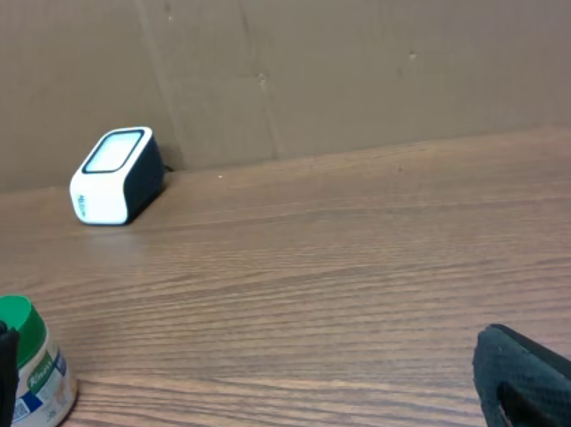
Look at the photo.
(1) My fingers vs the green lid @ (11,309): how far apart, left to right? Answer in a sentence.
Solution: Lining my fingers up with the green lid @ (11,309) takes a sideways move of 6.7 inches to the left.
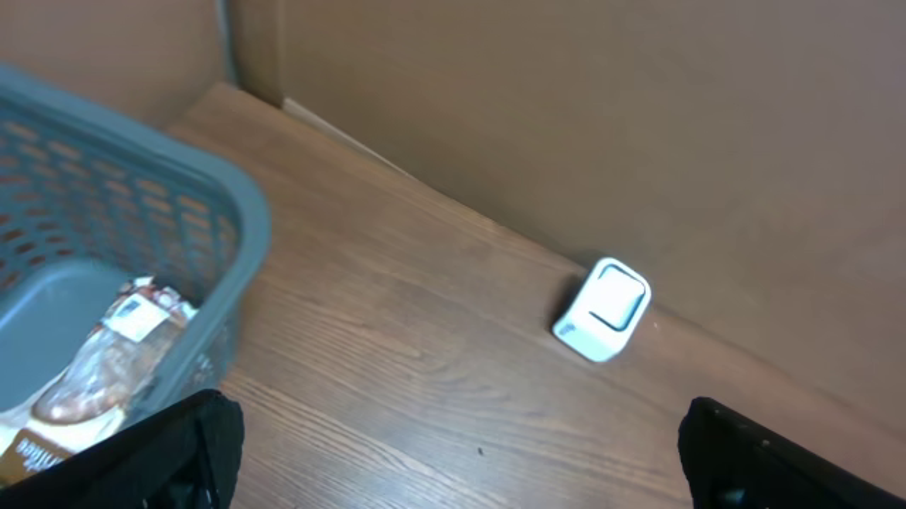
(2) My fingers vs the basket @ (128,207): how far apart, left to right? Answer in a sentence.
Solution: Lining my fingers up with the basket @ (128,207) takes a sideways move of 11.2 inches to the left.
